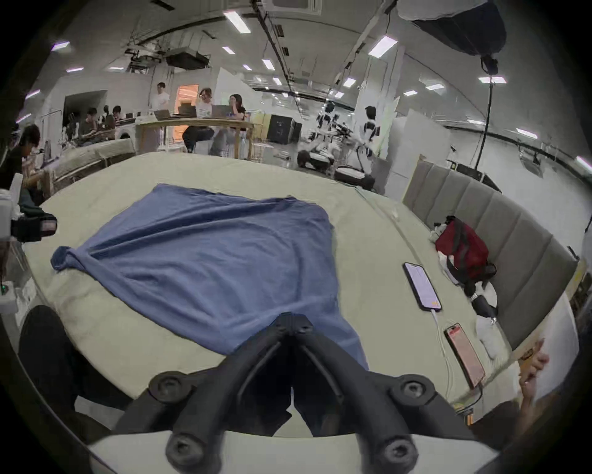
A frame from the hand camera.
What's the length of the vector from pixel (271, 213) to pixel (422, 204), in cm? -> 89.9
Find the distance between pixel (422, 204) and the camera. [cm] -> 84.5
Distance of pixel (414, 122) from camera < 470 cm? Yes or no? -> Yes.
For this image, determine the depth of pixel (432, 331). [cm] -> 25.6
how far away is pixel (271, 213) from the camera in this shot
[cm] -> 47.7
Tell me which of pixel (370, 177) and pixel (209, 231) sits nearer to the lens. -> pixel (209, 231)
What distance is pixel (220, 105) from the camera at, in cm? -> 165.8
